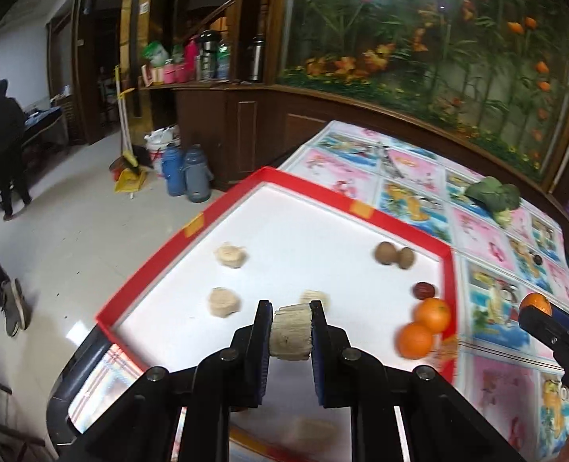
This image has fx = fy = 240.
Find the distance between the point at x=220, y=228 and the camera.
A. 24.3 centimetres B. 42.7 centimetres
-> A.
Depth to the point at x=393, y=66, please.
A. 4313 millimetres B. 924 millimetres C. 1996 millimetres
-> B.
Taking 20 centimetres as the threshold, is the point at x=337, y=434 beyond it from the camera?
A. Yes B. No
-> B.
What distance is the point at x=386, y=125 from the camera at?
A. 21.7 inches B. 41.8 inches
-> B.
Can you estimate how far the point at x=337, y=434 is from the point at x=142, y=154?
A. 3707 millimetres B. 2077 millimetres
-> B.
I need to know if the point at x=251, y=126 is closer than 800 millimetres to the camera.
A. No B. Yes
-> A.
